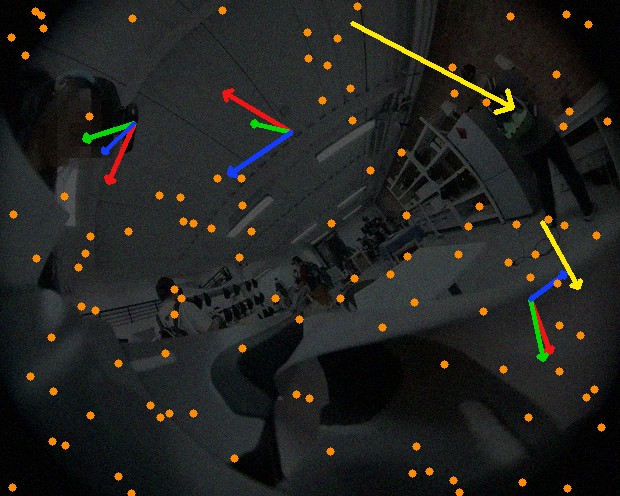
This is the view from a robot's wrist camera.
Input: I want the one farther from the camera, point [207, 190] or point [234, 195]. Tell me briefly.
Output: My answer is point [234, 195].
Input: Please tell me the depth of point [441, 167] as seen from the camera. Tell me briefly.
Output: I'd estimate 6.9 feet.
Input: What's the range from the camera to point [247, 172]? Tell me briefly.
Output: It's roughly 6.6 feet from the lens.
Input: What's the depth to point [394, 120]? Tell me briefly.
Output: I'd estimate 7.0 feet.
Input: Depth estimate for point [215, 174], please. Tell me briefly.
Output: Roughly 5.6 feet from the viewpoint.
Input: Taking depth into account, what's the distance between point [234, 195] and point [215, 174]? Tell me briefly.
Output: The distance is about 1.7 feet.
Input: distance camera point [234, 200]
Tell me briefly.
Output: I'd say 7.2 feet.
